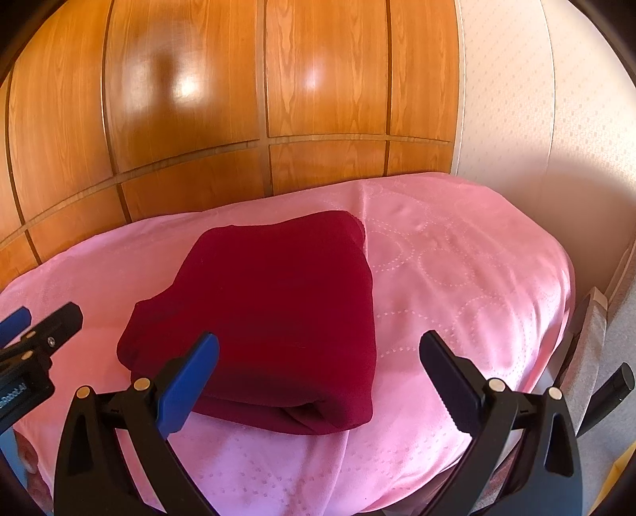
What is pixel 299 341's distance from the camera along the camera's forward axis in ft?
0.51

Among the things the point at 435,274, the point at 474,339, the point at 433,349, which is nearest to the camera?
the point at 433,349

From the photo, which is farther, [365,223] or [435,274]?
[365,223]

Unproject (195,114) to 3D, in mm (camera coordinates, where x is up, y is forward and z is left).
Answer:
(350, 435, 283)

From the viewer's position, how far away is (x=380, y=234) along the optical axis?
411 millimetres

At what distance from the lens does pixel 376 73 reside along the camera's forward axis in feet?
1.75

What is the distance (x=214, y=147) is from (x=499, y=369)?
67.3cm

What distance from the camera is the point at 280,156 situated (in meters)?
0.59

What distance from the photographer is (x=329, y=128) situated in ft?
1.94

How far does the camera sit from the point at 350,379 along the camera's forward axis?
13.9cm

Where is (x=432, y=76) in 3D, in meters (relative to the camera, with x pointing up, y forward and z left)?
(0.649, 0.582, -0.388)

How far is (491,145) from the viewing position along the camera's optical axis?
0.65 meters

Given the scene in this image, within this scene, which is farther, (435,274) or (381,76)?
(381,76)

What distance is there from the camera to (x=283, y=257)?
0.24m

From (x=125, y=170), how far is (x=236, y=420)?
1.957ft

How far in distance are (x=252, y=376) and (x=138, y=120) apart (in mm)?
599

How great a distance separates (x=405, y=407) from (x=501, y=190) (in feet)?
2.84

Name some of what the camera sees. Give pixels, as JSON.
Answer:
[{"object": "pale wall", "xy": [537, 119]}]
